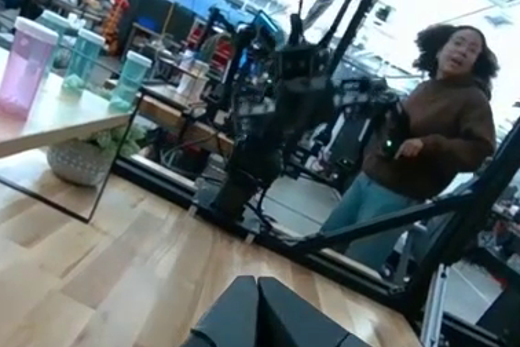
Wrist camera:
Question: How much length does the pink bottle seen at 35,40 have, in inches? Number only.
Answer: 2.3

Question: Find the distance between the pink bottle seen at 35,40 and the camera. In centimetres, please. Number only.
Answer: 28.4

